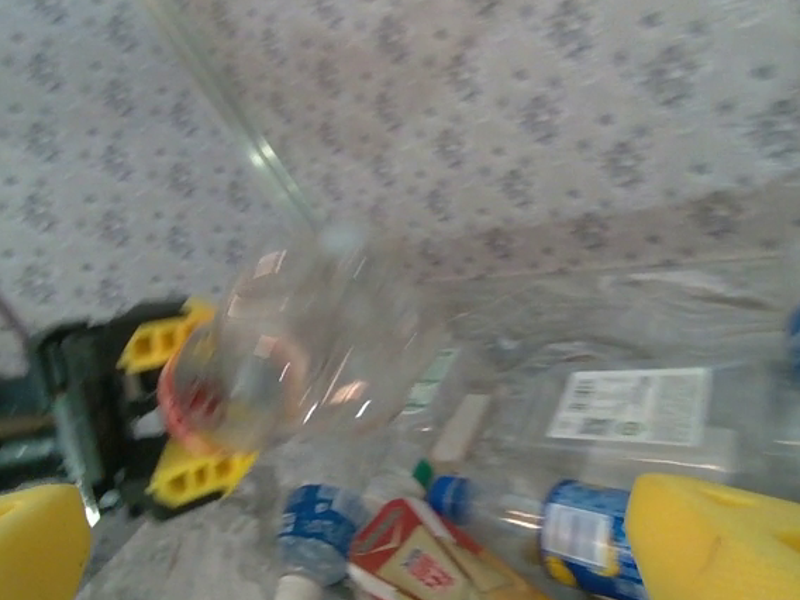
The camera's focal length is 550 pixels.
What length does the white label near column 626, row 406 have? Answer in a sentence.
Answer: Physically, the white label near column 626, row 406 is about 3.4 inches in length.
